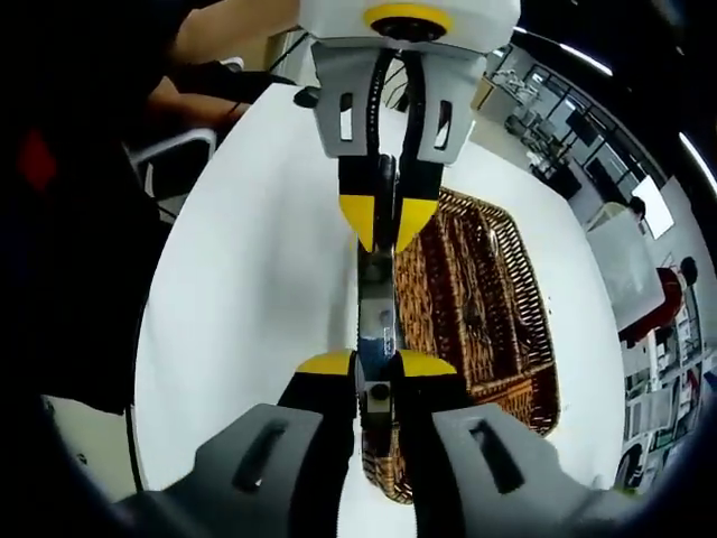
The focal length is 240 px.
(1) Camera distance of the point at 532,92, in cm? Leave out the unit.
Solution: 333.0
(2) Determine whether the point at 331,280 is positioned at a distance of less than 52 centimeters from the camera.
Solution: Yep
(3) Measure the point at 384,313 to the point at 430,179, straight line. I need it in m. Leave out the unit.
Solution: 0.077
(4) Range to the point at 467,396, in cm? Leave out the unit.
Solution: 6.4
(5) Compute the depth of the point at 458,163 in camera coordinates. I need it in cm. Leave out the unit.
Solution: 48.2
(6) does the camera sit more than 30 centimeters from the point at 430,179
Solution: Nope
